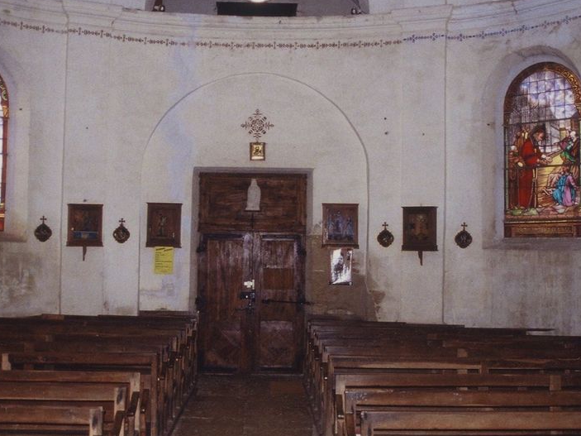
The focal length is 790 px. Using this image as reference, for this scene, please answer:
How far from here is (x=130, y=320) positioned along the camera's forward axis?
11.4 meters

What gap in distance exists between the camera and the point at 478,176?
13254 millimetres

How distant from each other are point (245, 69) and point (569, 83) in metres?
5.34

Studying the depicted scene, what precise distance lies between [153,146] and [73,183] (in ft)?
5.03

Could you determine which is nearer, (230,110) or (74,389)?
(74,389)

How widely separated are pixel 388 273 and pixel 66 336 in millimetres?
6165

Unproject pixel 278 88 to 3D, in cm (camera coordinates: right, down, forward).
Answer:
(-22, -228, 1391)

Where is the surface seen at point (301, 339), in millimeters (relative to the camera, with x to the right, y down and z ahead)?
(179, 2076, 13632)

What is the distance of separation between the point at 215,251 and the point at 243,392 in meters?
3.02

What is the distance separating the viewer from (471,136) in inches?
524

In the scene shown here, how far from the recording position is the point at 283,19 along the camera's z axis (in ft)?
45.1

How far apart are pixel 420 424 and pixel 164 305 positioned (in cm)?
921

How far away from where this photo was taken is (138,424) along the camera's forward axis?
6710mm

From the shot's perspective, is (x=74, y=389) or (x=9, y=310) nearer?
(x=74, y=389)

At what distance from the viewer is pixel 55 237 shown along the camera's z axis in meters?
12.9

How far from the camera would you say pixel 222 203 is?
544 inches

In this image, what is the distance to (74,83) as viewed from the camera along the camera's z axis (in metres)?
13.0

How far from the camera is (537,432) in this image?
639 centimetres

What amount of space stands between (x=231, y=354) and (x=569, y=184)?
6183mm

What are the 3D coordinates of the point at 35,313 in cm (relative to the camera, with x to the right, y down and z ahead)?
(-413, 156, 1267)

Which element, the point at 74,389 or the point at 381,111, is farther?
the point at 381,111
